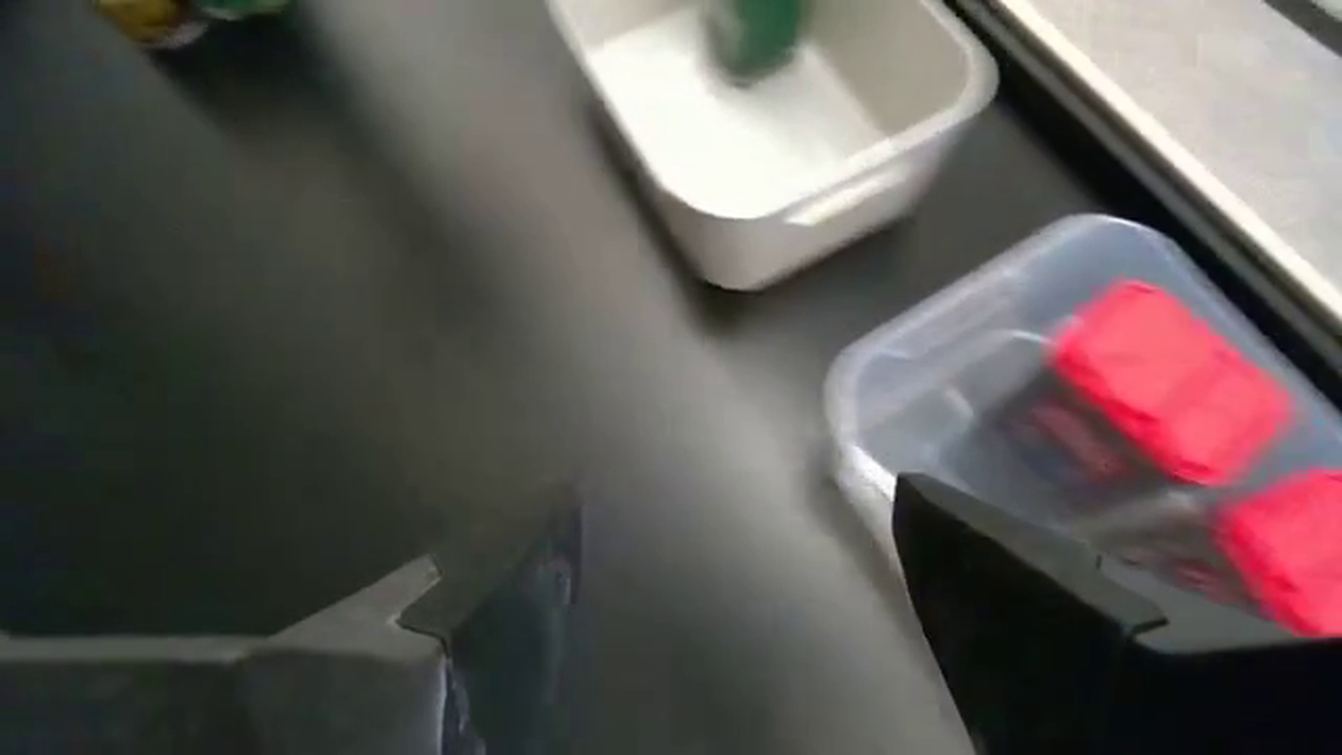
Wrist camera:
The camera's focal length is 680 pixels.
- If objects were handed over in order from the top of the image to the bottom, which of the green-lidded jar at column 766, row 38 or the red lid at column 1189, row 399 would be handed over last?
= the red lid
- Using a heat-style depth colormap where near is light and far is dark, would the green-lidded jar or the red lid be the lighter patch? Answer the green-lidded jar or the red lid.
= the red lid
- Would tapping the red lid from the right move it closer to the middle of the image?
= yes
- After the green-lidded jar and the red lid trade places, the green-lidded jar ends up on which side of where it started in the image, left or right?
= right
